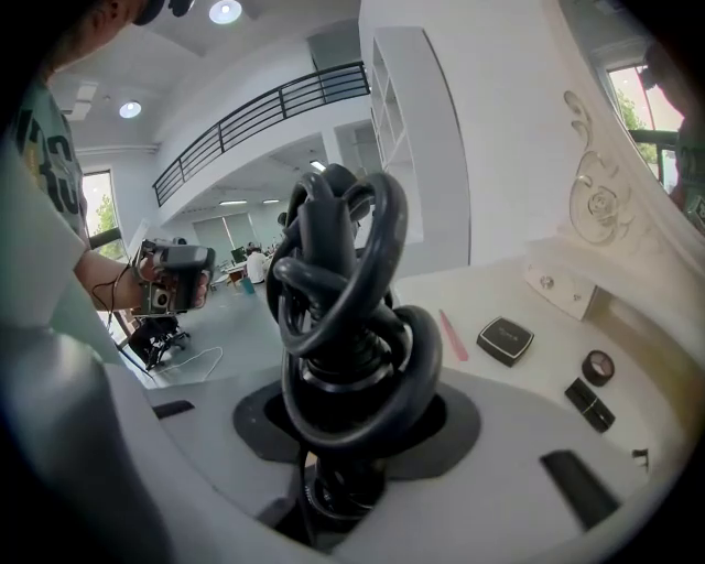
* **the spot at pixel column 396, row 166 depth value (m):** 1.24
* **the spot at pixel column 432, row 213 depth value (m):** 0.72
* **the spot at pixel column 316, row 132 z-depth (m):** 2.26
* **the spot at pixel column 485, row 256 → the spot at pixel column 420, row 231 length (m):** 0.39
